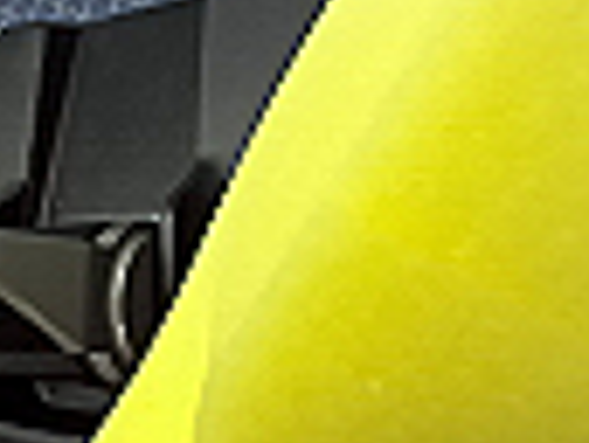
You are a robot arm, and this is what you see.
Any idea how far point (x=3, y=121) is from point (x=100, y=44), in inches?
Approx. 5.2 inches

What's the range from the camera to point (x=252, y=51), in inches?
Approx. 20.2 inches

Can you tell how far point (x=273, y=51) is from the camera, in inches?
Approx. 19.9 inches

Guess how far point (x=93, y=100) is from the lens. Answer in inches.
Approx. 24.2 inches

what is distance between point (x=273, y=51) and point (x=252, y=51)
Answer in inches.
Approx. 0.8 inches

